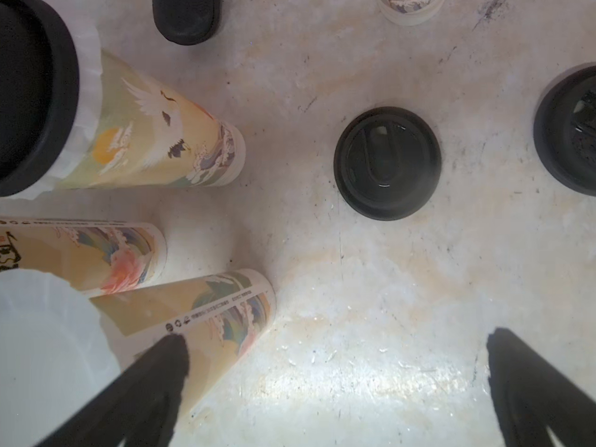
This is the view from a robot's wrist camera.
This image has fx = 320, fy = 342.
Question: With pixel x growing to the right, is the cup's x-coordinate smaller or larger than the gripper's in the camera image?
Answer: smaller

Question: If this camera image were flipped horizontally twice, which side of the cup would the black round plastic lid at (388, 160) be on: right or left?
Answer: right

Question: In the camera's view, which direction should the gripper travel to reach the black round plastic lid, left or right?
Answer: right

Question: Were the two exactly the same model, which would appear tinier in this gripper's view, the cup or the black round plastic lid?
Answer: the black round plastic lid

